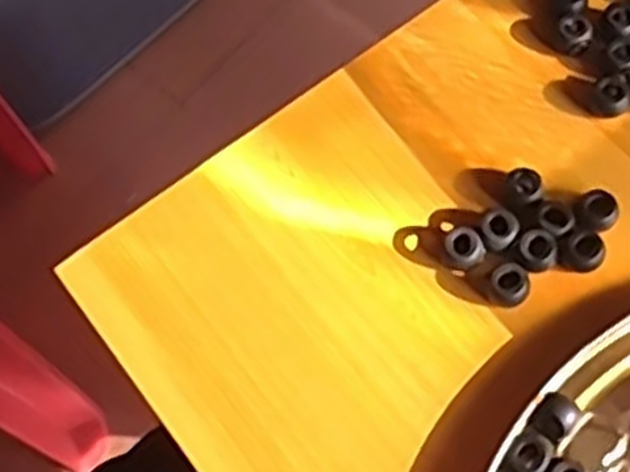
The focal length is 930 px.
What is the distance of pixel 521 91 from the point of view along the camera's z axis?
40.6cm

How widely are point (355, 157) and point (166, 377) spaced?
0.122 m

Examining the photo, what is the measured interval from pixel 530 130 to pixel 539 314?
0.085 meters

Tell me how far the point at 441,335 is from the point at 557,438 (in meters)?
0.061

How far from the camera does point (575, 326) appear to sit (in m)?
0.350

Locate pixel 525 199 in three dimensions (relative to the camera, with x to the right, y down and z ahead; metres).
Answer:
(0.086, -0.015, 0.375)

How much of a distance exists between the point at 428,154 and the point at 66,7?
0.577 m

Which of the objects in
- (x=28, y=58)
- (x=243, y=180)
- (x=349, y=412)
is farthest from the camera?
(x=28, y=58)

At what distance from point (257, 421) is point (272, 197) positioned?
9.4 centimetres

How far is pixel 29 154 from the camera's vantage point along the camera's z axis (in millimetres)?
939

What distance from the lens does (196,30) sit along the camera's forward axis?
106.1cm

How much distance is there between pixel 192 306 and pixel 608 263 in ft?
0.561

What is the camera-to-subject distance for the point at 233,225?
1.283 ft

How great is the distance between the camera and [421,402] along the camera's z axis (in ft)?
1.166

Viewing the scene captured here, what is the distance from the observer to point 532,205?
37.3 centimetres

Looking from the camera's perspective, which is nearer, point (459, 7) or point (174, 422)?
point (174, 422)

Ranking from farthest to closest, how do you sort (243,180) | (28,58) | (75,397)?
(28,58), (75,397), (243,180)

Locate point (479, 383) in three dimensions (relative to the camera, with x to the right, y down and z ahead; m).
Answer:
(0.063, 0.057, 0.355)

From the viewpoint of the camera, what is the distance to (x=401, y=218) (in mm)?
387

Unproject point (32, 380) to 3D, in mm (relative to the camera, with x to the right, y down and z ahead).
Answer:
(-229, 117, 764)

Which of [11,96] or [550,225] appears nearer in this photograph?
[550,225]

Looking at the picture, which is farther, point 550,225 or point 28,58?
point 28,58

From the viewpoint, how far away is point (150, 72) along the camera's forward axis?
1.048 m
